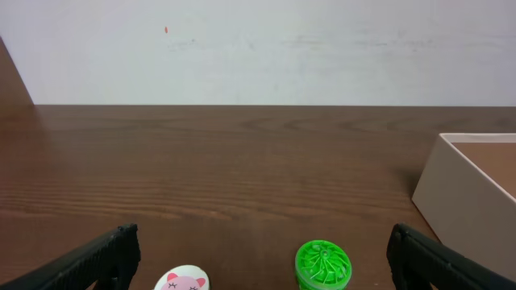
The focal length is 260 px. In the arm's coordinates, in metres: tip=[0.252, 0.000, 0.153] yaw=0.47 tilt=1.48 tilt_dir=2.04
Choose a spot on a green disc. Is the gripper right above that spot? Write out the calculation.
Green disc: pixel (323, 264)
Going straight down, the gripper lands: below the image
Offset right in the image: about 0.060 m
Offset up in the image: about 0.084 m
Image right, in the arm's axes = (cos(yaw), sin(yaw)) = (cos(0.47), sin(0.47)) = (0.892, 0.453)
Image up, in the arm's axes = (-sin(yaw), cos(yaw)) = (-0.453, 0.892)
Move = offset right * image right + offset up * image up = 0.060 * (0.892, 0.453) + 0.084 * (-0.453, 0.892) = (0.015, 0.102) m
Goal = tip + move = (0.252, 0.000) + (0.015, 0.102) = (0.267, 0.102) m
Distance to move = sqrt(0.015^2 + 0.102^2) = 0.103 m
Lined up (within 0.02 m)? 0.103 >= 0.02, so no
